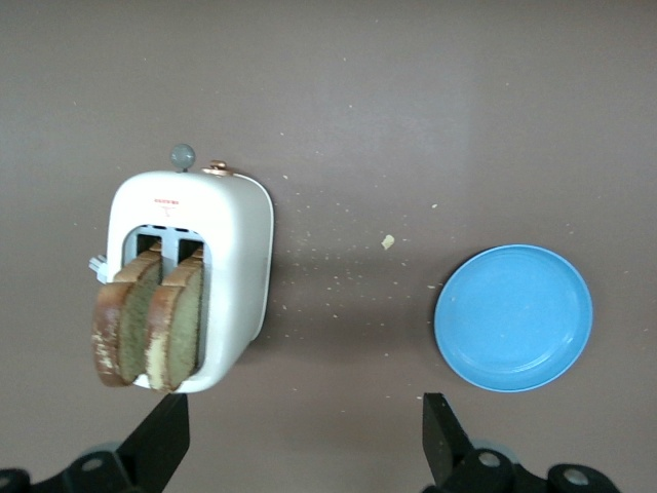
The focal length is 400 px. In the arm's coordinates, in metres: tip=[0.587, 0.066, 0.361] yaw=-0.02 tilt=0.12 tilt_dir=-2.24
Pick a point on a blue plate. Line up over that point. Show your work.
Blue plate: pixel (513, 316)
Going straight down, the gripper lands at: (344, 245)
Gap right in the picture ≈ 0.222 m
Gap up in the picture ≈ -0.097 m
Picture right, in the arm's axes = (cos(yaw), sin(yaw)) = (cos(-0.02), sin(-0.02)) = (1.000, -0.020)
Picture up, in the arm's axes = (-sin(yaw), cos(yaw)) = (0.020, 1.000)
Move = gap right · picture right + gap up · picture up = 0.222 · (1.000, -0.020) + (-0.097) · (0.020, 1.000) = (0.220, -0.101) m
Target = tip + move = (0.587, 0.066) + (0.220, -0.101) = (0.807, -0.035) m
Distance to move = √(0.220² + (-0.101)²) = 0.242 m
Lined up already (within 0.02 m)? 0.242 ≥ 0.02, so no
